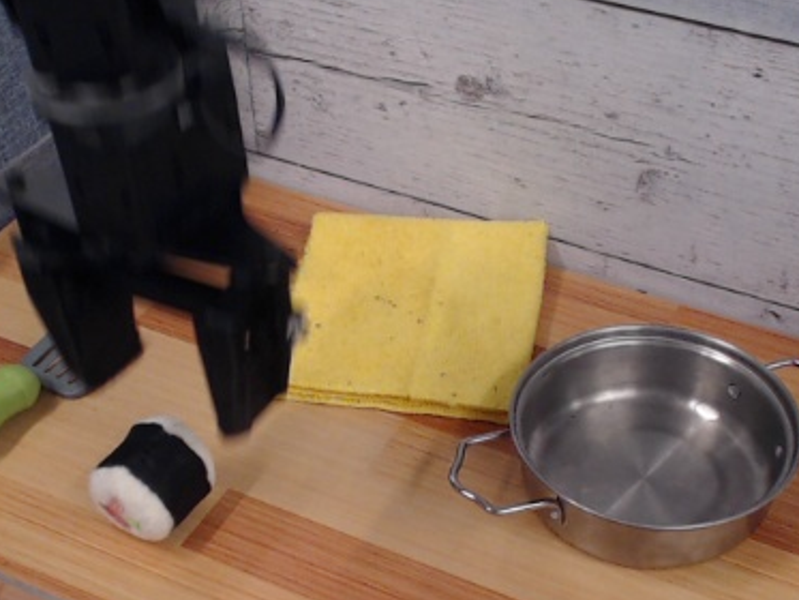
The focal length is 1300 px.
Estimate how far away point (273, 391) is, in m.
0.405
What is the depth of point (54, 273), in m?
0.388
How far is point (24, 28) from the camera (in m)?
0.325
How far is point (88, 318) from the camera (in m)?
0.407
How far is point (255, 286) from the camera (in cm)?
36.4
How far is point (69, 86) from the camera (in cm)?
33.3
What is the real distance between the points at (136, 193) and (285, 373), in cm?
7.6
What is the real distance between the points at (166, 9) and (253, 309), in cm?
8.3
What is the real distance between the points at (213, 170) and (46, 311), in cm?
7.3
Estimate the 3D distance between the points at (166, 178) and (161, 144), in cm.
1.0
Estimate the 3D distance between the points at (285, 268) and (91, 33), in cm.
7.6
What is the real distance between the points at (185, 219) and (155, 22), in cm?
5.8
